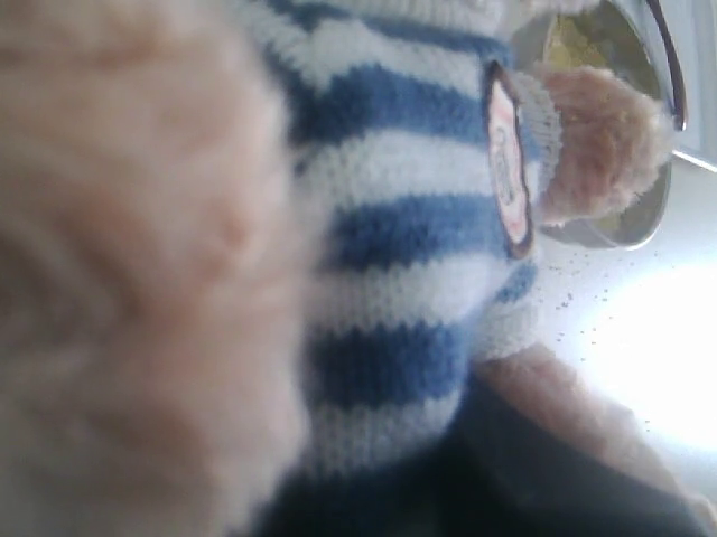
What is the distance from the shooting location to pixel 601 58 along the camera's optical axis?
342 mm

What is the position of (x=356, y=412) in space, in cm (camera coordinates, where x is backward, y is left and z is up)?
(-7.0, 0.0, -2.1)

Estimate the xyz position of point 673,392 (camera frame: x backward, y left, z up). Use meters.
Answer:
(-0.460, -0.262, -0.123)

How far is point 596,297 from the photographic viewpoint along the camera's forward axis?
0.404m

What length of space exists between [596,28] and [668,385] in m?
0.296

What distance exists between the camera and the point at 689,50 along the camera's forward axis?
1.888 ft

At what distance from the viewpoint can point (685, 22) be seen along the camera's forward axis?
0.576m

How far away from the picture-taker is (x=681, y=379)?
1.543ft

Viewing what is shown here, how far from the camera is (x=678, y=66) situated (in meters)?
0.526

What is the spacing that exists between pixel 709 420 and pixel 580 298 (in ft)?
0.732

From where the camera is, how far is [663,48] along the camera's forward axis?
1.731ft

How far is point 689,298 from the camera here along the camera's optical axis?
501 mm

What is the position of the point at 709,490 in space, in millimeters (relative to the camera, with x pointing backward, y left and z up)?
(-480, -305, -214)

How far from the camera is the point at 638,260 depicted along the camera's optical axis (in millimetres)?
451

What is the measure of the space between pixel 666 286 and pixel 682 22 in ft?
0.959
